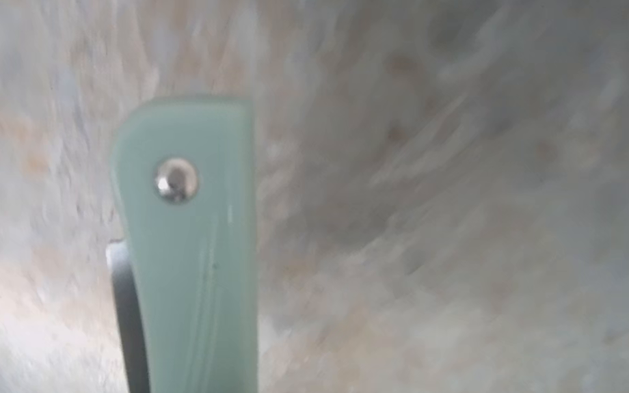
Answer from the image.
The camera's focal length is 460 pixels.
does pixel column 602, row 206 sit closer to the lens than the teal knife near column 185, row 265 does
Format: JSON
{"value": false}

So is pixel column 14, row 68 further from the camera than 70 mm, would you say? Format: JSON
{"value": true}

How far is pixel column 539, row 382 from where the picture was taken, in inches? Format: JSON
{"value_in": 6.6}

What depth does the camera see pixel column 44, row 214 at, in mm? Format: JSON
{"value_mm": 130}

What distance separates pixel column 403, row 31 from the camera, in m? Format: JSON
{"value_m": 0.136}

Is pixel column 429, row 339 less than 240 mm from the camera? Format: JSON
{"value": true}

